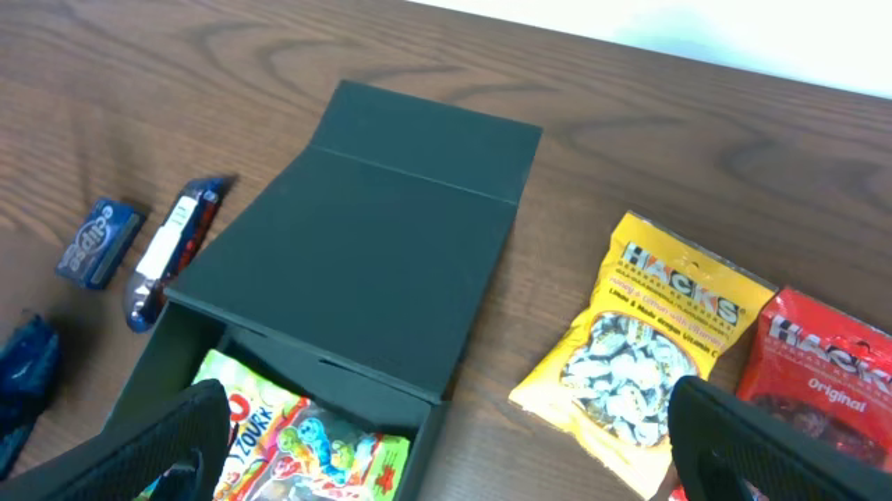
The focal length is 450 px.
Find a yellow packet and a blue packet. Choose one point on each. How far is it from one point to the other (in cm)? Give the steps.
Yellow packet: pixel (676, 304), depth ≈ 31.4 cm
Blue packet: pixel (109, 228), depth ≈ 39.2 cm
Difference across the image ≈ 45.9 cm
Depth difference = 39.2 - 31.4 = 7.8 cm
Distance = √(difference across the image² + depth difference²) = √(45.9² + 7.8²) = 46.6 cm
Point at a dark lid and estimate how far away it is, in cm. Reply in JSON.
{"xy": [349, 266], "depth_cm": 32.6}
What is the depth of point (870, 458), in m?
0.271
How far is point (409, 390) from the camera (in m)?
0.265
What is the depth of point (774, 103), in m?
0.382
